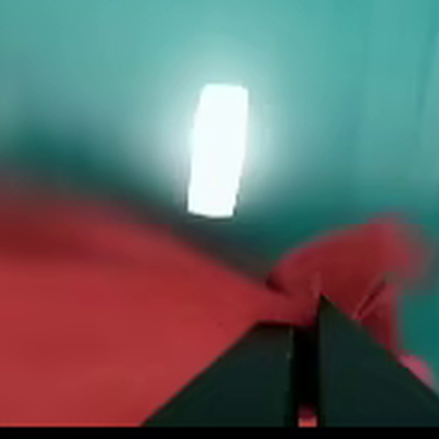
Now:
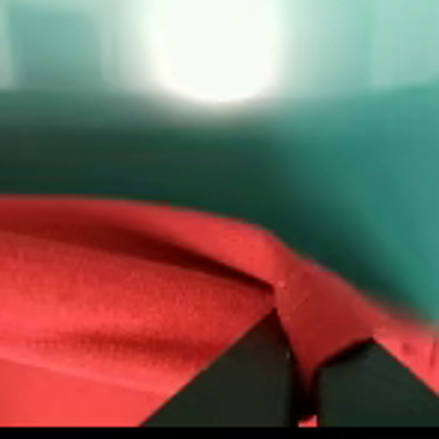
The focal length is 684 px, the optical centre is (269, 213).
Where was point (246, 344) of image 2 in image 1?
on the gripper
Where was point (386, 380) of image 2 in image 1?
on the gripper
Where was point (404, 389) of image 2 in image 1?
on the gripper
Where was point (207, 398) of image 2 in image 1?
on the gripper
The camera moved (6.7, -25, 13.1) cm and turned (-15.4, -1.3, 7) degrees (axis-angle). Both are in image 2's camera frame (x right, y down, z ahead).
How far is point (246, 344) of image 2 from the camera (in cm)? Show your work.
In image 1: it moves with the camera, so can't triangulate
Depth by eye ~ 13.5 cm
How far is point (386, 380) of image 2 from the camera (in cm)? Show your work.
In image 1: it moves with the camera, so can't triangulate
Depth by eye ~ 12.1 cm
